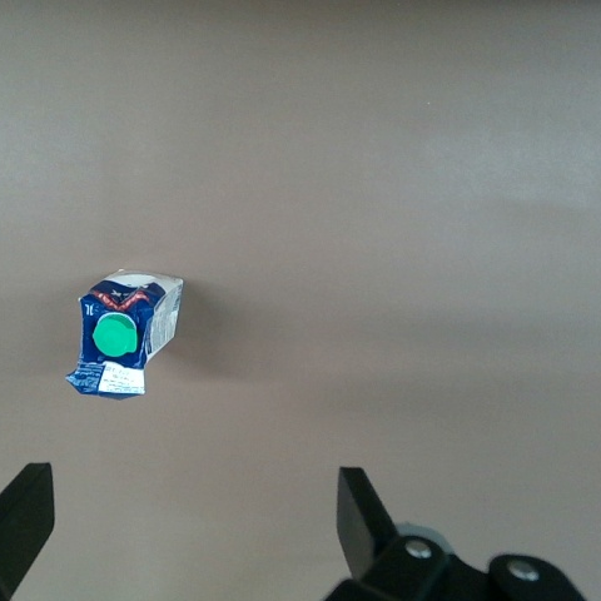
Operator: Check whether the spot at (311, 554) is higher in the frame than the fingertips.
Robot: No.
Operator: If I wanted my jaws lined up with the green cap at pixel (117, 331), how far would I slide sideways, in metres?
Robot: Left: 0.08 metres.
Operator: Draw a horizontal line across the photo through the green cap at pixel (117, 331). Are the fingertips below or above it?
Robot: Below.
